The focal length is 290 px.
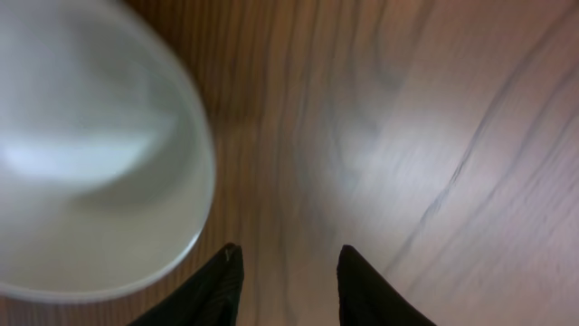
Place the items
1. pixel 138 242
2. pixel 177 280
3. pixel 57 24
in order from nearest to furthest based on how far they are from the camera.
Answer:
pixel 57 24, pixel 138 242, pixel 177 280

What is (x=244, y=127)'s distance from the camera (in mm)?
138

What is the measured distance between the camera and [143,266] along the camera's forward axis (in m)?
0.127

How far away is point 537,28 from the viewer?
127 mm

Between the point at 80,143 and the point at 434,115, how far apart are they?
169 millimetres

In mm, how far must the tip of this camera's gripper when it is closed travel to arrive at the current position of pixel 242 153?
66

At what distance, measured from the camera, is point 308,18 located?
0.121m

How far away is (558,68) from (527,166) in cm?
5.0

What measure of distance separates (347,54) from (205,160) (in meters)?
0.082

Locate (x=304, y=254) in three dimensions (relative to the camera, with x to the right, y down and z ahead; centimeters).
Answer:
(1.0, 5.4, 17.1)

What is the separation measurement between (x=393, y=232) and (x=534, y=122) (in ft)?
0.294

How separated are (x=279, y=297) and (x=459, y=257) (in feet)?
0.374

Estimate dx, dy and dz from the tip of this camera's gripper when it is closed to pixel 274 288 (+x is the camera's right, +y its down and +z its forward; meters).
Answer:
(-0.007, 0.043, 0.086)

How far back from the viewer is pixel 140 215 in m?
0.154

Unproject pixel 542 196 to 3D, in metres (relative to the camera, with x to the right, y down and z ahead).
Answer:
(0.144, 0.019, 0.163)

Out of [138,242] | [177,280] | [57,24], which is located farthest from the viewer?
[177,280]

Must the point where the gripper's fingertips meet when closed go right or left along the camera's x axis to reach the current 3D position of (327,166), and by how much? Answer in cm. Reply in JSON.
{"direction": "right", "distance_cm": 2.1}

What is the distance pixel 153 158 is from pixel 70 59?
53 millimetres

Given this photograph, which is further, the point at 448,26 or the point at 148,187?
the point at 148,187

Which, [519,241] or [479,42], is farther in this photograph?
[519,241]

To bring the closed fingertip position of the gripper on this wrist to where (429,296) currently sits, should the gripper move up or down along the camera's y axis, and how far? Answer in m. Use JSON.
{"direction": "down", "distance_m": 0.054}

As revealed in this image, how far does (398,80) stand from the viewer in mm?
133

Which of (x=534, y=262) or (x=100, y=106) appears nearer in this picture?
(x=100, y=106)

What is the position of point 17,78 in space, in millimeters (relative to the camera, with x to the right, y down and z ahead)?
(-115, -36, 124)

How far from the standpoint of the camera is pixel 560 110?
14.3 cm

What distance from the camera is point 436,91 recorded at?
0.447 feet

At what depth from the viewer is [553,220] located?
17.1 cm
